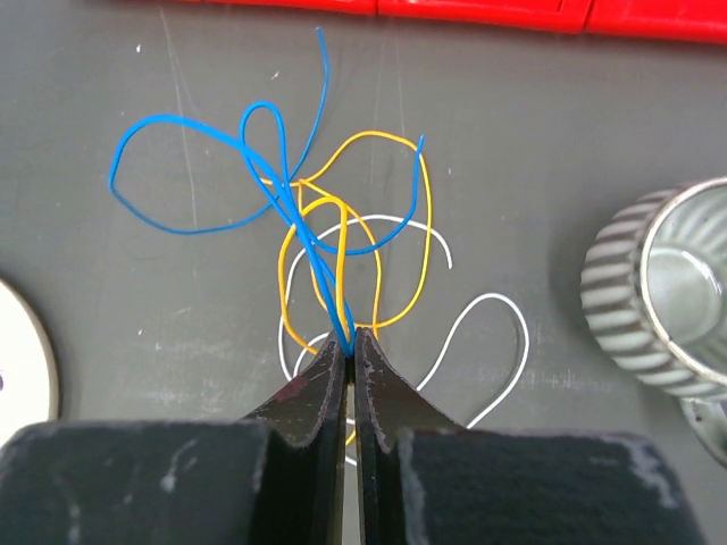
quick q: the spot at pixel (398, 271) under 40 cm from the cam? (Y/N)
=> Y
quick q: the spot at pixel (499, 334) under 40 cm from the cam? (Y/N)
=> Y
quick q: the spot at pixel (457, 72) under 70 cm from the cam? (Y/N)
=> Y
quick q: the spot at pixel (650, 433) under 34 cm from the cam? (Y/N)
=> Y
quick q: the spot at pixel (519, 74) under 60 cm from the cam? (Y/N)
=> Y
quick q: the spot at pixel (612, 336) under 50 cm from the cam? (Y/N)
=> Y
